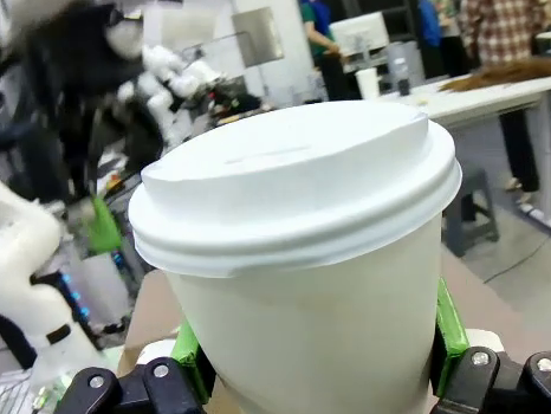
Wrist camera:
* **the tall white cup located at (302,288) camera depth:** 3.1in.
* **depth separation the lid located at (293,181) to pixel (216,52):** 232.6in.
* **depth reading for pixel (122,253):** 92.3in.
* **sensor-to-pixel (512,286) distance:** 71.8in.
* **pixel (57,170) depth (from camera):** 10.0in.
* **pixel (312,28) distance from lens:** 155.4in.
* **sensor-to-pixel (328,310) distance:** 3.2in.
